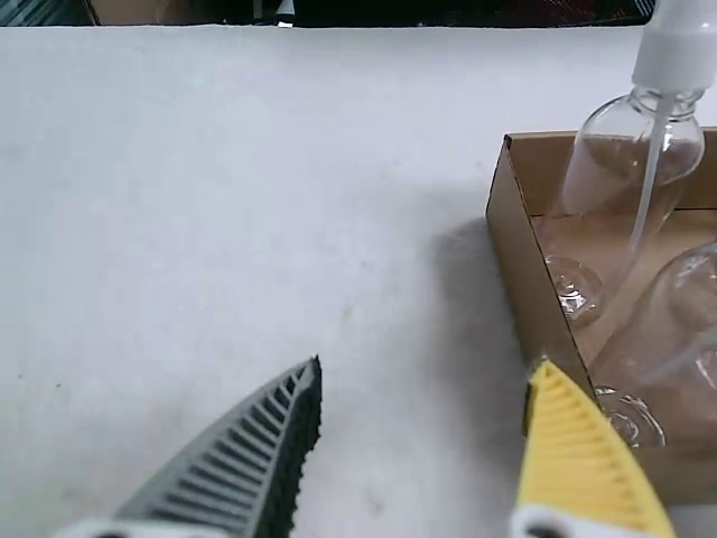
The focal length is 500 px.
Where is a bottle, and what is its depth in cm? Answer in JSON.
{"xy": [639, 146], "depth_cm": 18.2}
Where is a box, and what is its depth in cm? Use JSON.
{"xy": [680, 471], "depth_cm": 17.3}
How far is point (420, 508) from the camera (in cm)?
20.4
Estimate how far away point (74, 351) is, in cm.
25.3
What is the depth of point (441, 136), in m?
0.35
